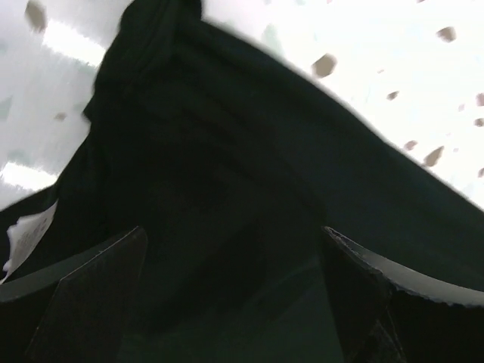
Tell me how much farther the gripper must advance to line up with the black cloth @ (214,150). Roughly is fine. 6 cm
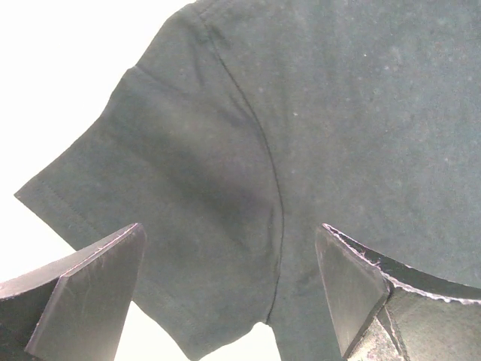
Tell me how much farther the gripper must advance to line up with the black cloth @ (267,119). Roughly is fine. 9 cm
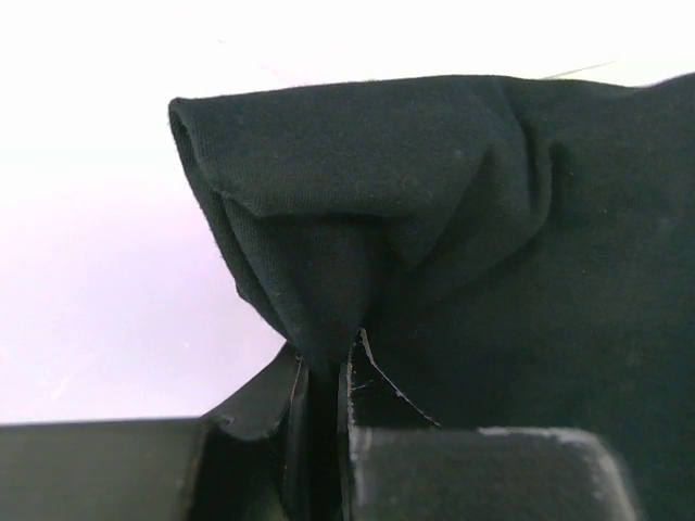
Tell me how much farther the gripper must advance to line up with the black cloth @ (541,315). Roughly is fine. 1 cm
